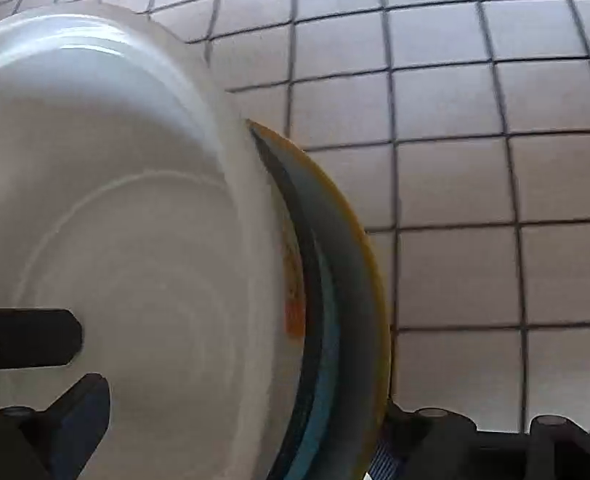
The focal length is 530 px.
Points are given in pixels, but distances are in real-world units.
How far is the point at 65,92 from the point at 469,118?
164mm

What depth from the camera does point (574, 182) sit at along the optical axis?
0.19 meters

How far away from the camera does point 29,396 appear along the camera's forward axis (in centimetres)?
14.2

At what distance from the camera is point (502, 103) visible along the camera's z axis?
214 mm

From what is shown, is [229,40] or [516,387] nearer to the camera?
[516,387]

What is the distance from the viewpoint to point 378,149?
0.22 meters

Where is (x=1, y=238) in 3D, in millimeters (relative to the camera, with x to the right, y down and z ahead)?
(-81, -1, 135)

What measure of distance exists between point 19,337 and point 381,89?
18.0 centimetres

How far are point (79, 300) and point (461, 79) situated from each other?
179 mm

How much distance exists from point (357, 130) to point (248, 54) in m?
0.08

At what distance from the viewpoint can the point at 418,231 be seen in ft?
0.67

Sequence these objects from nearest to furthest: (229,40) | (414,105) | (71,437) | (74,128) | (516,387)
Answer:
(71,437) → (74,128) → (516,387) → (414,105) → (229,40)

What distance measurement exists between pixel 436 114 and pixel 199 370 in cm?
15.1

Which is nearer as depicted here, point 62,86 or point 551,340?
point 62,86

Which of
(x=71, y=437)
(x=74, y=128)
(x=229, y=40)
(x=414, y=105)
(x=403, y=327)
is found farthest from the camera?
(x=229, y=40)

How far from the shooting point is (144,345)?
136mm

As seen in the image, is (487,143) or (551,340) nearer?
(551,340)

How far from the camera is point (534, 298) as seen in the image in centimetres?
18.2

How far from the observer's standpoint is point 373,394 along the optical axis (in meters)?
0.10

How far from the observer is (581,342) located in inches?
6.73

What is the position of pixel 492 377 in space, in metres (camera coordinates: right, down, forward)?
(0.070, 0.047, 0.176)

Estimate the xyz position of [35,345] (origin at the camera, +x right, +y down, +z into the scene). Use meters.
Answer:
(-0.067, 0.028, 0.128)

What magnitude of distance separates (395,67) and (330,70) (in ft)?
0.10
